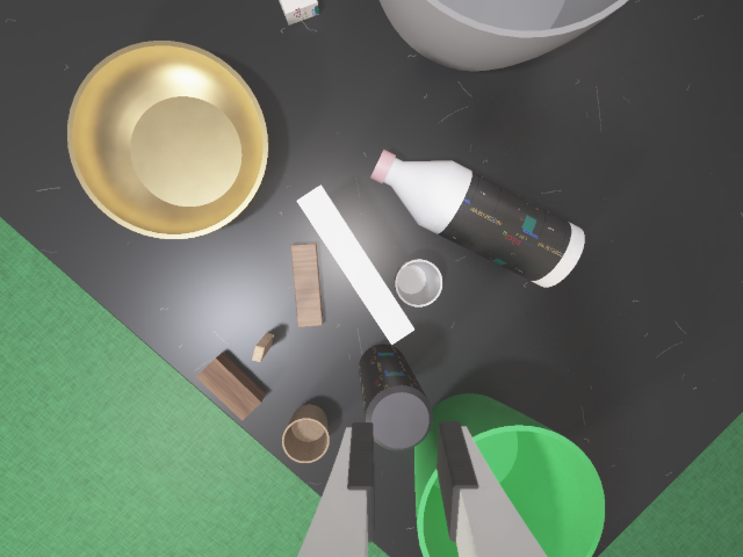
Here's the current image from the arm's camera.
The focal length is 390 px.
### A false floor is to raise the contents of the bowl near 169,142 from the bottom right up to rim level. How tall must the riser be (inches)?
1.6

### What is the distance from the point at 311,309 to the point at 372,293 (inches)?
4.4

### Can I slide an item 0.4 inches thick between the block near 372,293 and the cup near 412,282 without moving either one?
no

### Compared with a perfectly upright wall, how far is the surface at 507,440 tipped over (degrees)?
90

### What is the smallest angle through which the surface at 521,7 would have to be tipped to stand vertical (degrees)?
90

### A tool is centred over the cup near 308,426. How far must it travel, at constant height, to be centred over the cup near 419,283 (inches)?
7.6

